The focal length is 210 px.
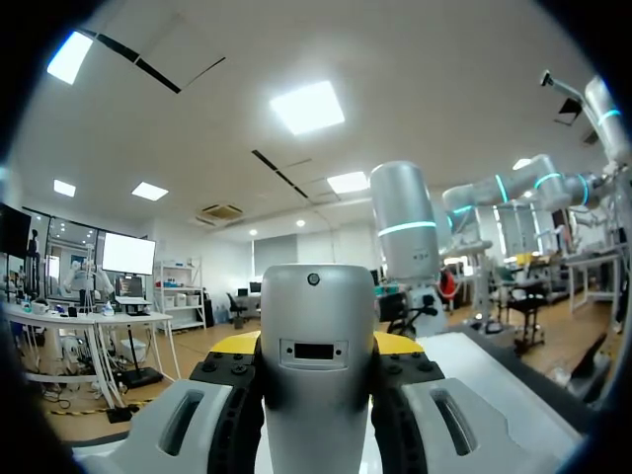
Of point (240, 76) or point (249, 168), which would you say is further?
point (249, 168)

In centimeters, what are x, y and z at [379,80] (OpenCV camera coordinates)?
(54.0, -151.1, 143.7)

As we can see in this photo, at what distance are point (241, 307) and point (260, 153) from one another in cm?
417.4

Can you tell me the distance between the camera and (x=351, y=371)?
74 mm

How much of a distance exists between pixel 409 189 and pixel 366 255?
4665 mm

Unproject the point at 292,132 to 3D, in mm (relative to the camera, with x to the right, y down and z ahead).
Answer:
(-325, -1282, 2151)

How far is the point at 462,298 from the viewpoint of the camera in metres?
3.790

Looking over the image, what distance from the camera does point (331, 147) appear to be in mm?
2499

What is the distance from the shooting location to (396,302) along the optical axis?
11.53 inches

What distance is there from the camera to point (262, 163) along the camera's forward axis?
2678mm

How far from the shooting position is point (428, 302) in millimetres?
262

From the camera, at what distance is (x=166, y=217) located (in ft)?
12.592

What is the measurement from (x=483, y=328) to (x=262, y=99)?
127.07 inches

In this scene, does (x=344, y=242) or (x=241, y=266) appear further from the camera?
(x=241, y=266)

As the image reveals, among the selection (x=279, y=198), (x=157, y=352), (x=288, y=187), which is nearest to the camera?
(x=157, y=352)

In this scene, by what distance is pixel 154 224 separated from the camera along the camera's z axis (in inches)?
141.34

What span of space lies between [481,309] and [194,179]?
166.60 inches

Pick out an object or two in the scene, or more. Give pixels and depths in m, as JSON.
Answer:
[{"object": "probe", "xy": [318, 365], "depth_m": 0.074}]
